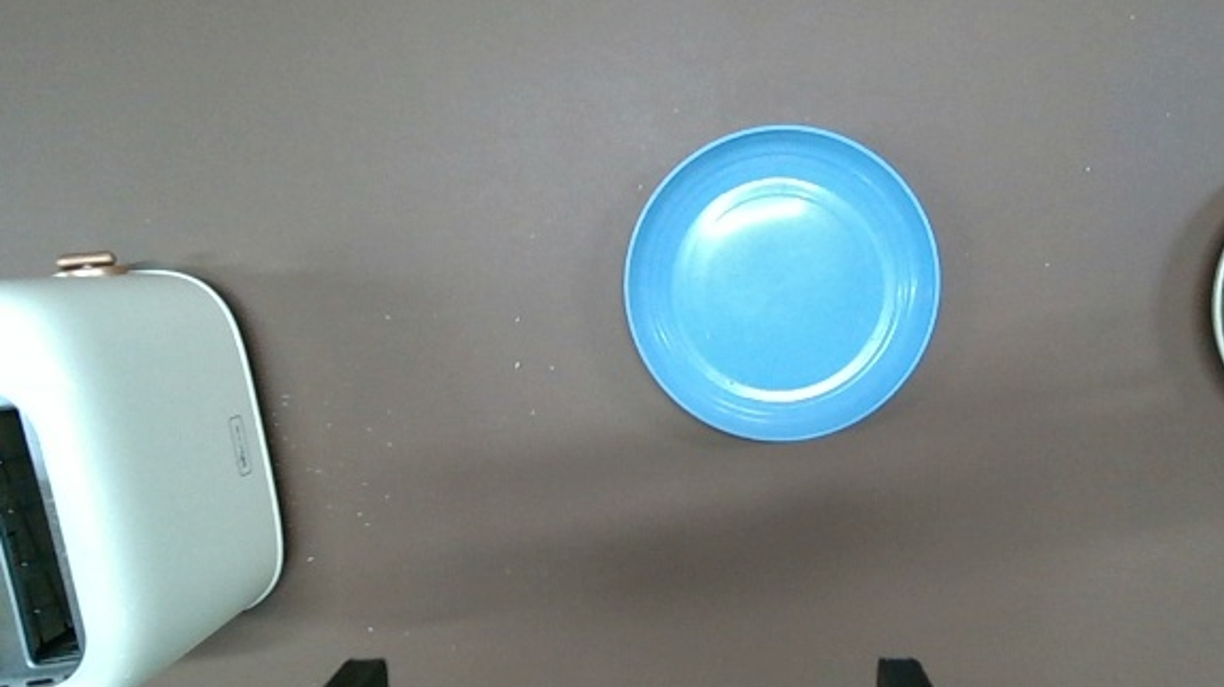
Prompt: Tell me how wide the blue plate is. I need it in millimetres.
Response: Around 200 millimetres

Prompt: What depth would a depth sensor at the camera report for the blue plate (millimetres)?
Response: Around 535 millimetres

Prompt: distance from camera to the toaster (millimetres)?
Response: Around 411 millimetres

